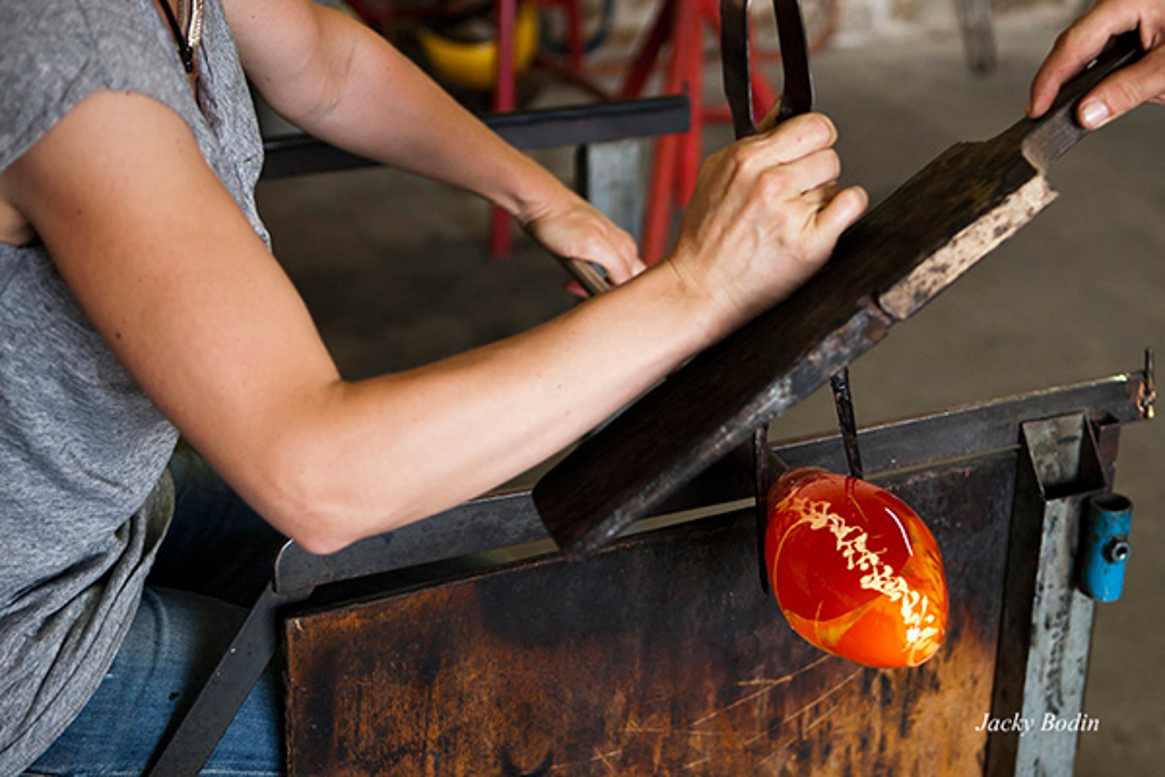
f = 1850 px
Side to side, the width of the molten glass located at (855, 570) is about 88 mm.
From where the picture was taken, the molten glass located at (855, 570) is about 976 mm away.
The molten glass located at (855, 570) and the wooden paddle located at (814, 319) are 143 mm apart.
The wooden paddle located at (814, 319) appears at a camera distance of 923 mm.
